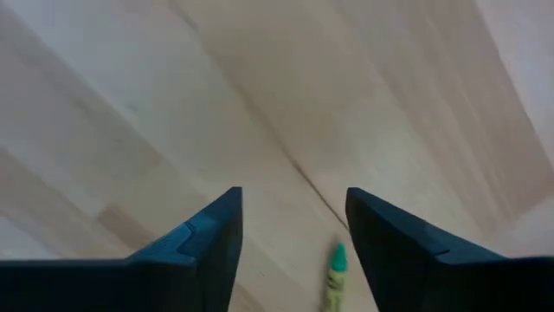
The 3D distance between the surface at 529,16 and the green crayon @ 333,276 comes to 14 cm.
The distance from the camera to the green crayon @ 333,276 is 15 cm.
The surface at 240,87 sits 11 cm from the camera.
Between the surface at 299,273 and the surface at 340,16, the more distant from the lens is the surface at 299,273.
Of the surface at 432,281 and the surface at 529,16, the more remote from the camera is the surface at 529,16.
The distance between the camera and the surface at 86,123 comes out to 11 cm.
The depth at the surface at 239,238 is 10 cm.
